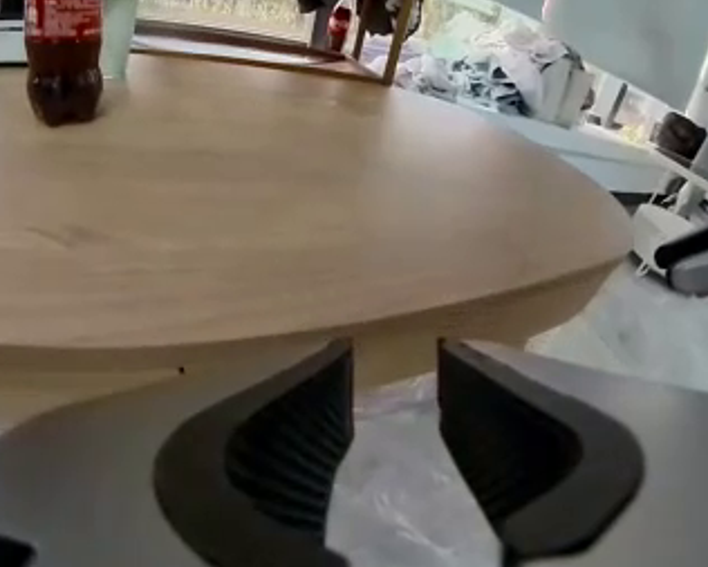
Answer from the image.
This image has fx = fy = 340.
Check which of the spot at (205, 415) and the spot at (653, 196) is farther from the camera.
the spot at (653, 196)
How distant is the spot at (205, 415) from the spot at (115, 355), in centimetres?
6.0 cm
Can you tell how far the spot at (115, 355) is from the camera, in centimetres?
12.0 cm
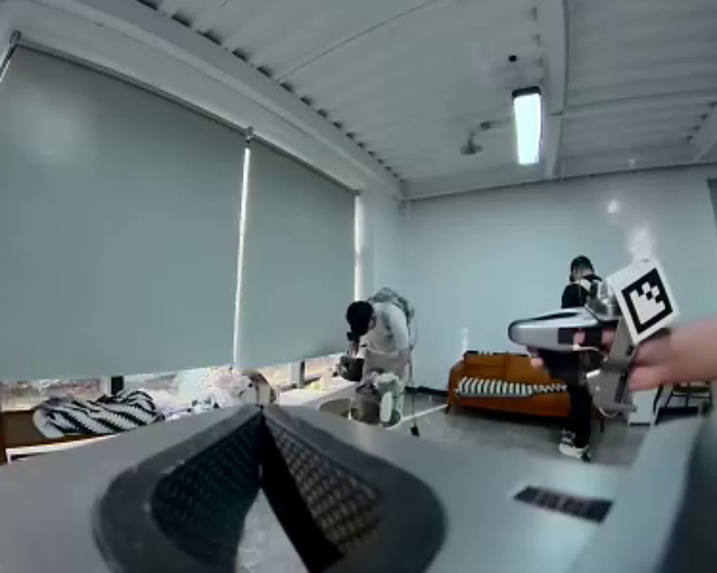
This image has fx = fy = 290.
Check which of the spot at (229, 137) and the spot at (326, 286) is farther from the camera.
the spot at (326, 286)
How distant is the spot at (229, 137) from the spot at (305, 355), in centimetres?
198.1 cm
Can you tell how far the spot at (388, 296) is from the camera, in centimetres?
234.4 cm
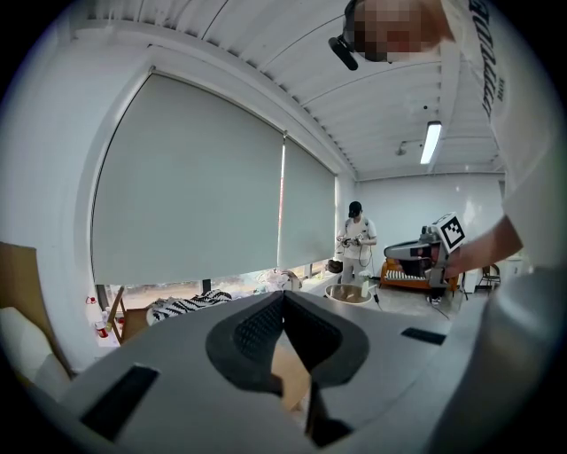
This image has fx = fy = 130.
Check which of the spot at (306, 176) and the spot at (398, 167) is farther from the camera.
the spot at (398, 167)
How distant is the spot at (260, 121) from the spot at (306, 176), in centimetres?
101.6 cm
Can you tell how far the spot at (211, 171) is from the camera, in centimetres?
102.9 cm
